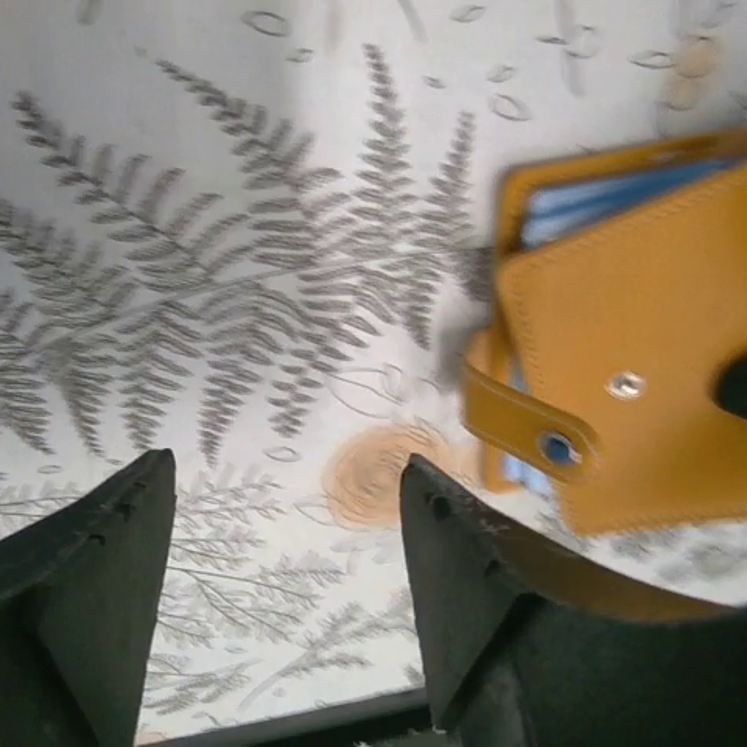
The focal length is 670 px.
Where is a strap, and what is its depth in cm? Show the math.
Location: (511, 419)
Endpoints: (464, 364), (580, 479)
Apparent span = √((580 - 464)² + (479 - 364)²) = 163 px
Actual span ≈ 4.2 cm
Depth = focal length · actual span / apparent span = 670 · 4.2 / 163 = 17.3 cm
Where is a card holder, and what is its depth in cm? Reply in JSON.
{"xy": [645, 299], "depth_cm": 17.1}
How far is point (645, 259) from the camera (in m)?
0.165
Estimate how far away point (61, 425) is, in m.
0.170
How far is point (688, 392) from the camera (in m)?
0.186
